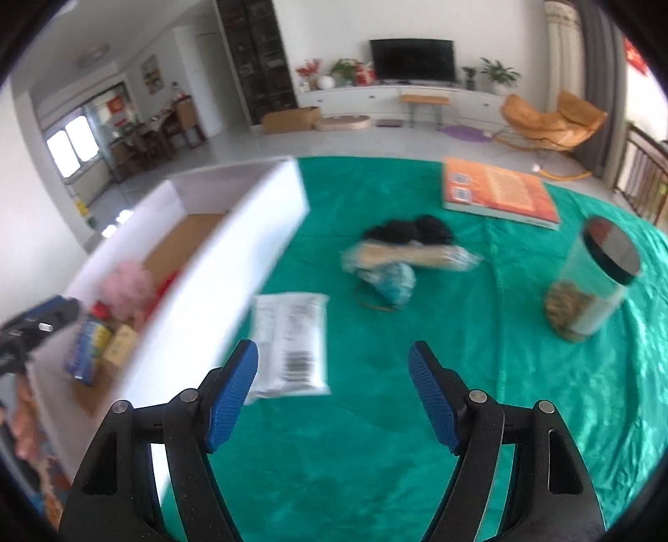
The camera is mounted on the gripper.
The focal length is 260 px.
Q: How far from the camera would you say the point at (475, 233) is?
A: 0.311 m
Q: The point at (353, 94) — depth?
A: 2.296 m
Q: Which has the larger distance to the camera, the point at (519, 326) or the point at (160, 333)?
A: The point at (519, 326)
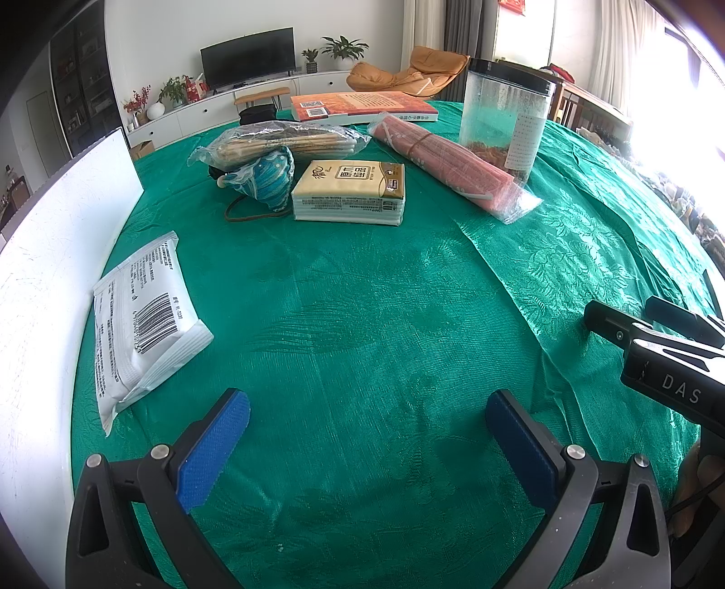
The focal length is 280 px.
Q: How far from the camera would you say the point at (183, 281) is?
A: 0.145 m
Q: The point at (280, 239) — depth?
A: 0.175 m
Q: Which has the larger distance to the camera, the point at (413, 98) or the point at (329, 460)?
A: The point at (413, 98)
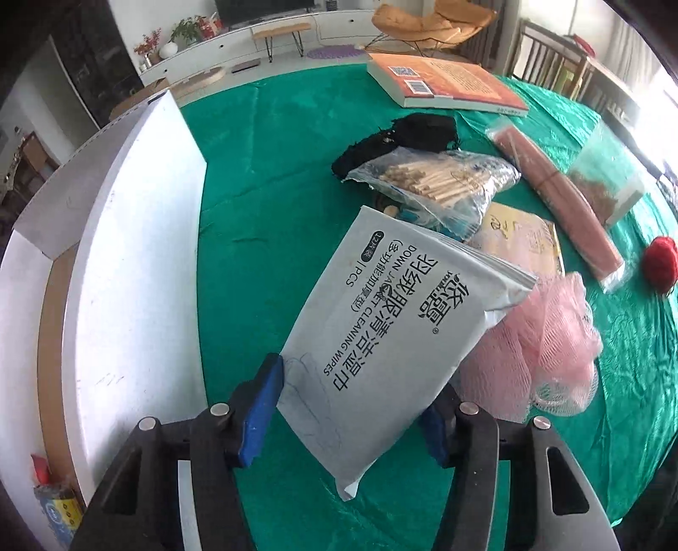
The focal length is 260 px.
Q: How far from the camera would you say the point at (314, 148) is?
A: 0.217 m
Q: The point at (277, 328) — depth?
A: 0.156 m
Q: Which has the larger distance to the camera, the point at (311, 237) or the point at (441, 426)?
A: The point at (311, 237)
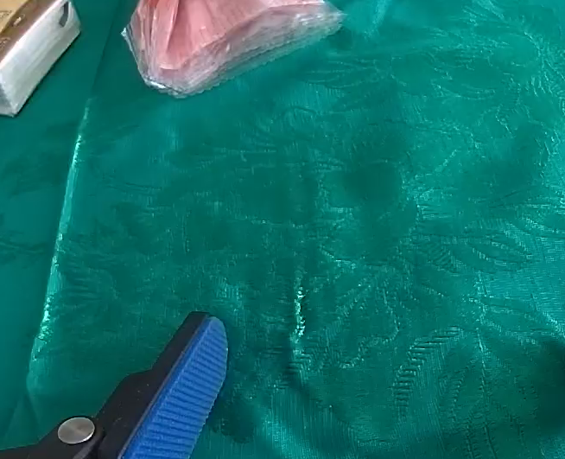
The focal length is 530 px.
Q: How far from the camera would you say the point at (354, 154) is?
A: 0.154 m
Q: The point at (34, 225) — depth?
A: 0.164 m
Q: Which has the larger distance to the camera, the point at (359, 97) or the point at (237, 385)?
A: The point at (359, 97)
